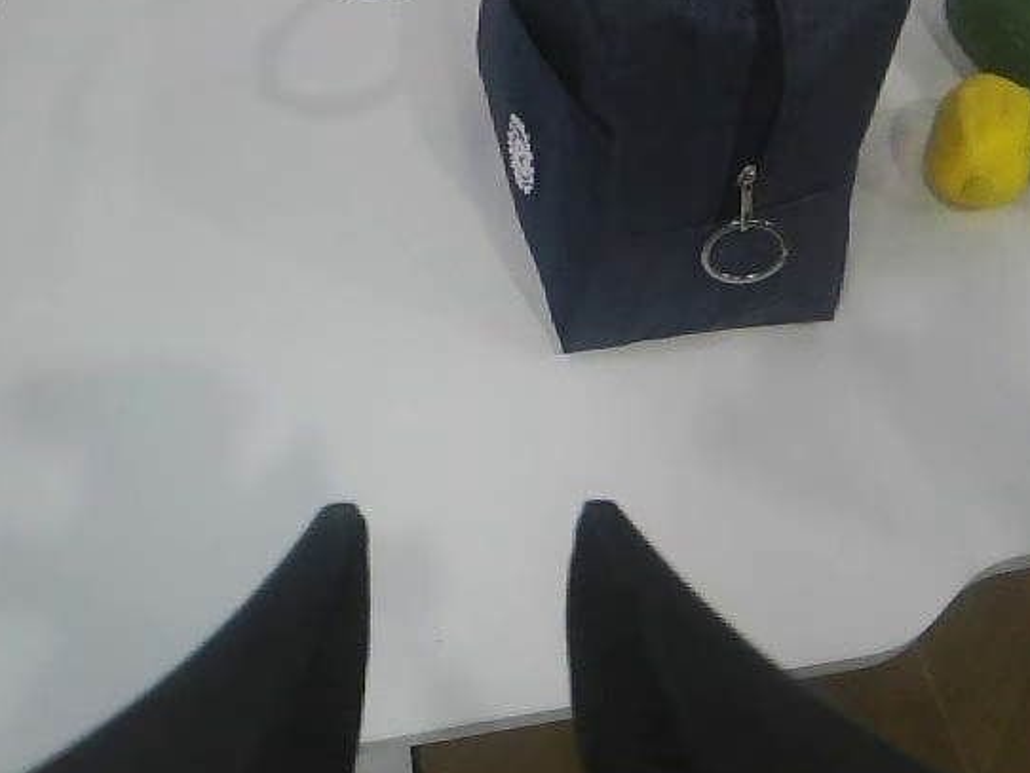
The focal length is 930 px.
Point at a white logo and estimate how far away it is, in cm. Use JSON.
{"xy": [519, 150], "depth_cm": 41.9}
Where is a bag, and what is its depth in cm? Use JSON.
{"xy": [677, 69], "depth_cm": 32.2}
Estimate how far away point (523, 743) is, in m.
0.34
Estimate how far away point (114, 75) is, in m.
0.59
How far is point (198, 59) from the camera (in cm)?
59.5
